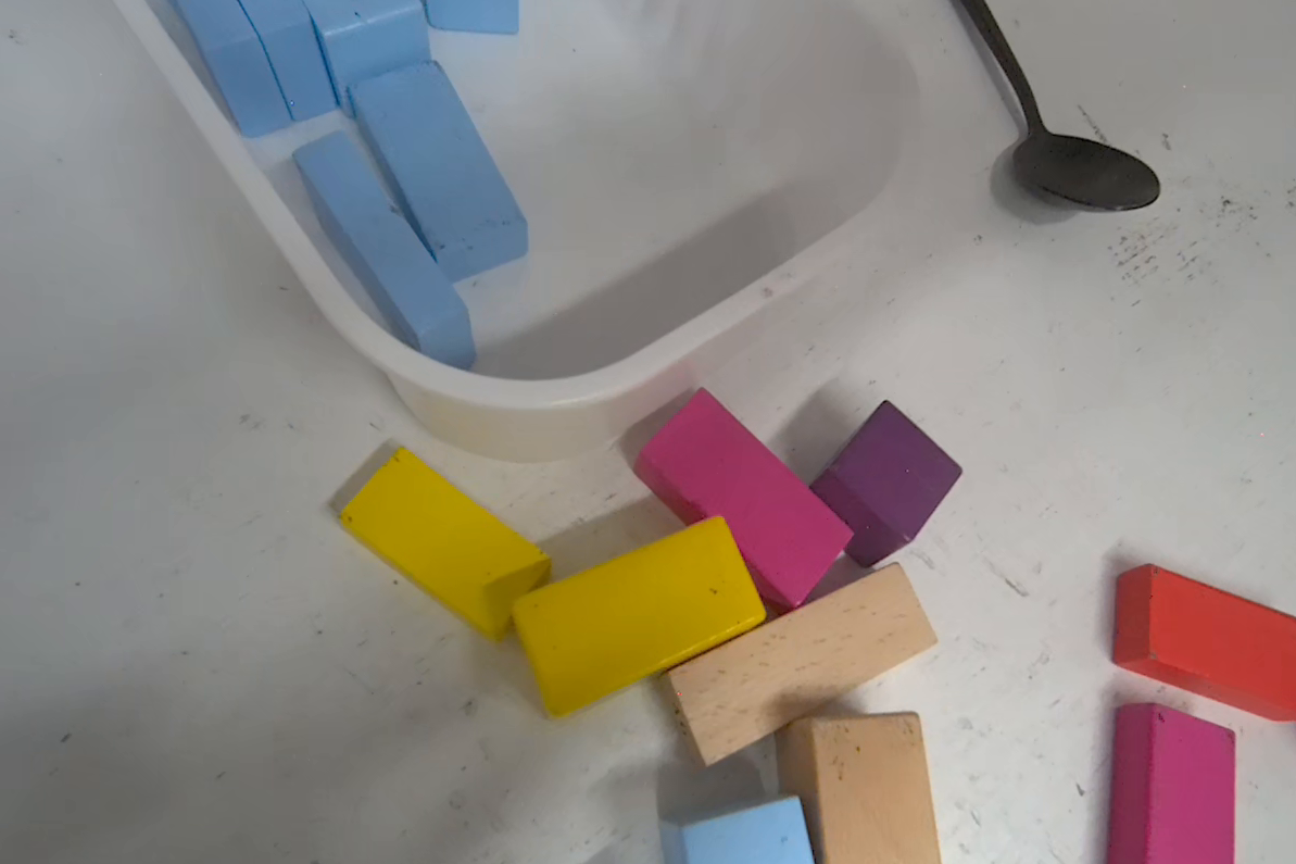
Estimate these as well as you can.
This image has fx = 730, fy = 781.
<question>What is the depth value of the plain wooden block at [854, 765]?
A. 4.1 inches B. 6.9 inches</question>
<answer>B.</answer>
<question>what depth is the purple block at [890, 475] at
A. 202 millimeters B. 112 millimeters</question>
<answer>A.</answer>
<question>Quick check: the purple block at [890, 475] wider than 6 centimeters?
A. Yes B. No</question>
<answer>B.</answer>
